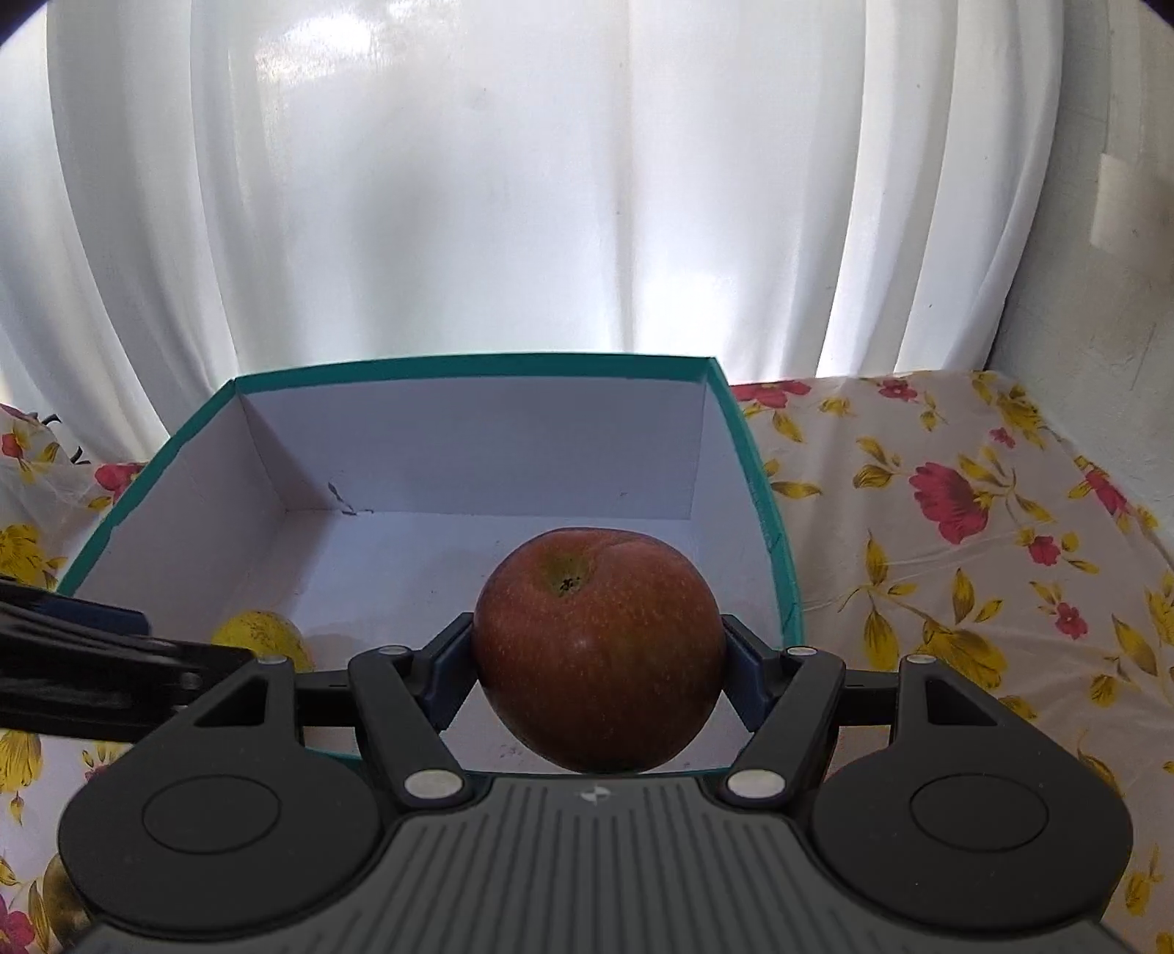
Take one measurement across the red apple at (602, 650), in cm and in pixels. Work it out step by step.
Real size ≈ 5.1 cm
Endpoints: (473, 650), (724, 650)
Apparent size = 724 - 473 = 251 px
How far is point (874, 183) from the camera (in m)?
0.330
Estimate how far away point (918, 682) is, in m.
0.073
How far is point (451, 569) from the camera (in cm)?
30.3
